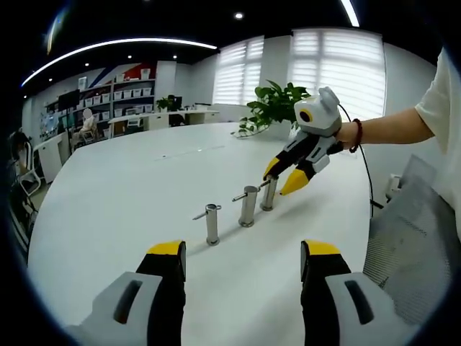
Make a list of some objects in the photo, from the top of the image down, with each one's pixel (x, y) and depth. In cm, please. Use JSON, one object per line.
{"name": "white window blind", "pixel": [238, 68], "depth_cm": 309.8}
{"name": "white storage bin", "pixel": [145, 73], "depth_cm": 334.1}
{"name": "green potted plant", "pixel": [274, 104], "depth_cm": 76.7}
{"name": "white storage bin", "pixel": [139, 109], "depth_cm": 376.1}
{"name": "dark red bracelet", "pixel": [359, 138], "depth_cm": 21.6}

